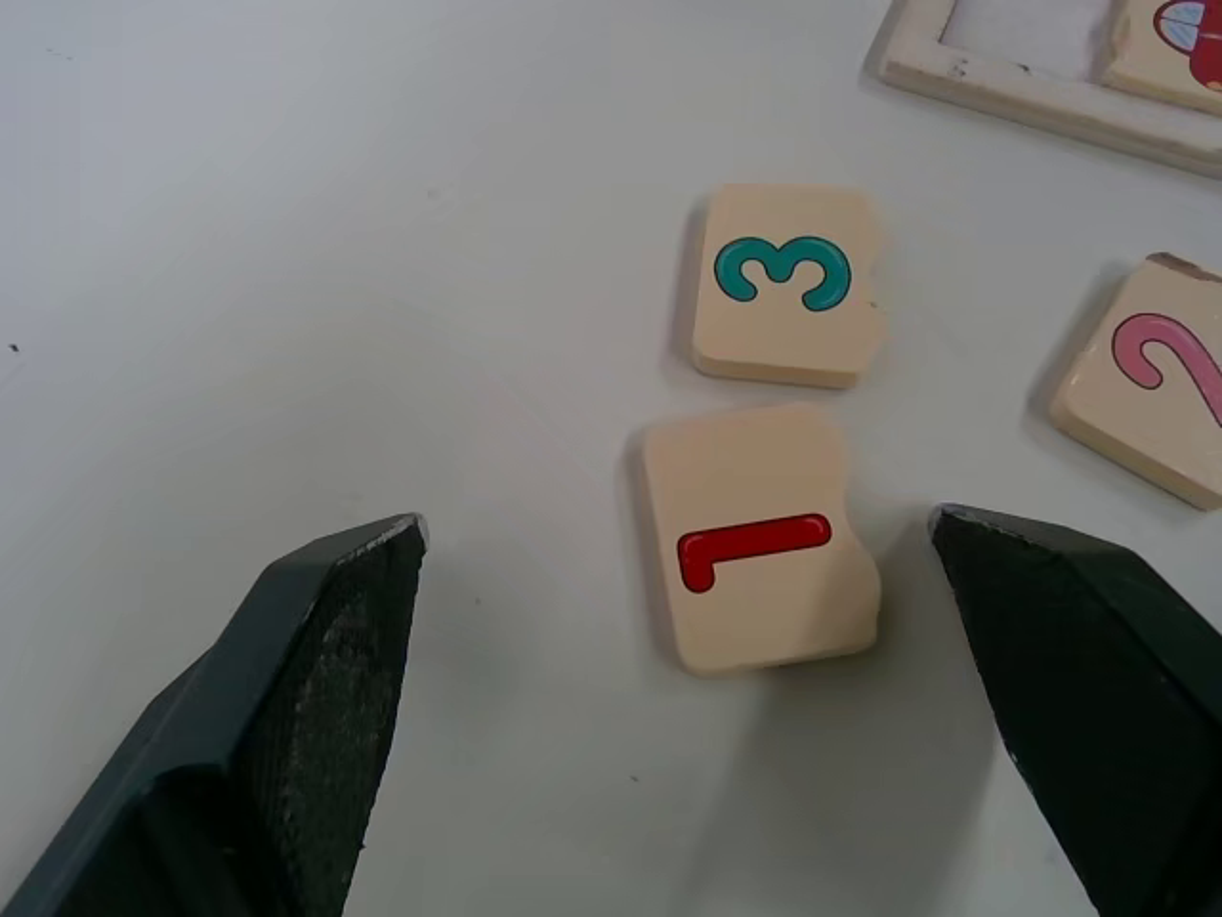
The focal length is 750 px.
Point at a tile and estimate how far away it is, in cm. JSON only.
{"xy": [770, 574], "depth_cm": 9.9}
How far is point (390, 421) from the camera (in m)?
0.113
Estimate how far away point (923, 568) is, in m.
0.102
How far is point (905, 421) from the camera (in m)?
0.110
